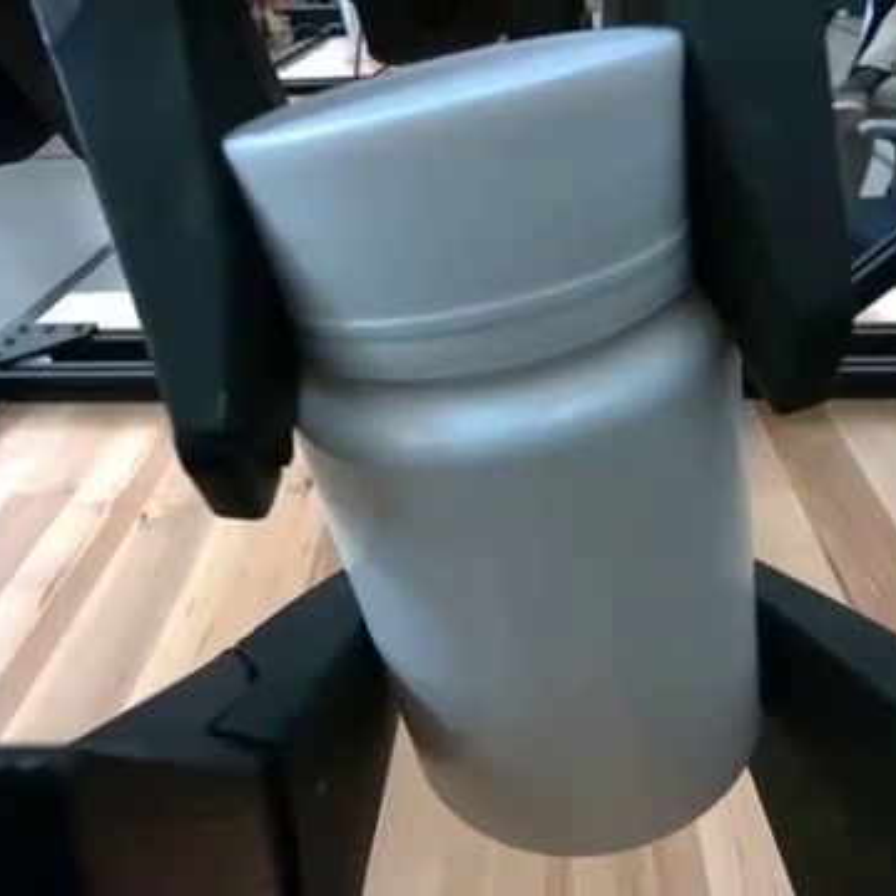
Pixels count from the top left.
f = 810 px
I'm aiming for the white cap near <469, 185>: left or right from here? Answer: Left
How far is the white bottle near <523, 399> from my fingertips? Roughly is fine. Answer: About 0.06 m
